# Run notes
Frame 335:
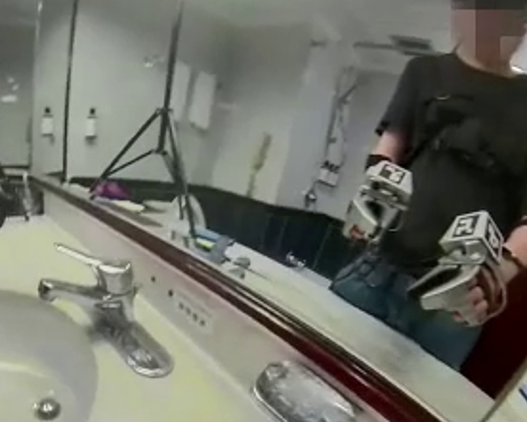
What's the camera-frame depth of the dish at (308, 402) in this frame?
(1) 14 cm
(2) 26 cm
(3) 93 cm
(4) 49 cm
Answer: 2
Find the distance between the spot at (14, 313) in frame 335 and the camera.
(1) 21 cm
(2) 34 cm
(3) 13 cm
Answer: 2
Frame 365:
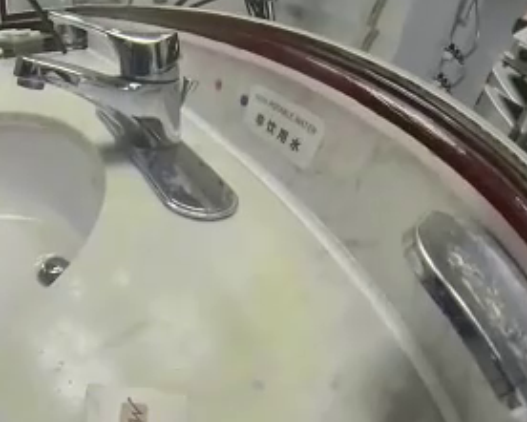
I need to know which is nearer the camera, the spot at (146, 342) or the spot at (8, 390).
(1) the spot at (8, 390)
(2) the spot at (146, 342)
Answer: 1
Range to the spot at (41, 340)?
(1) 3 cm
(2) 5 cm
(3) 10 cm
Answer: 3
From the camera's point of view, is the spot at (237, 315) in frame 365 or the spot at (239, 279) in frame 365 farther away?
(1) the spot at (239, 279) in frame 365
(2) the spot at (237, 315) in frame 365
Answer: 1
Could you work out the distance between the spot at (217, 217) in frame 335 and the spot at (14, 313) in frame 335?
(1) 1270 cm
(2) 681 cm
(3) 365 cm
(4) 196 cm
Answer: 4
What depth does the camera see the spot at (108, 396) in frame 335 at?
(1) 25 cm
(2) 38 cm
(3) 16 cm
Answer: 1
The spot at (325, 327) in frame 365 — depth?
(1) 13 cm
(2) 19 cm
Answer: 2
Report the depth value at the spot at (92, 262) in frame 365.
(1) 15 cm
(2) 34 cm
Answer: 1
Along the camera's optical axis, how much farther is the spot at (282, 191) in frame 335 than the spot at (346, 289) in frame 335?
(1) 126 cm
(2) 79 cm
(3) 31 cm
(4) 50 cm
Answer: 1
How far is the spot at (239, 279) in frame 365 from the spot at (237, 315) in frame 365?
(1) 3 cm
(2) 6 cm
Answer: 1
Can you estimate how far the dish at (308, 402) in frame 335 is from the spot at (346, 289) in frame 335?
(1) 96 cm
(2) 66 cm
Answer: 2
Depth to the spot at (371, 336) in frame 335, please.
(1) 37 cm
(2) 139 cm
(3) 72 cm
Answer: 3
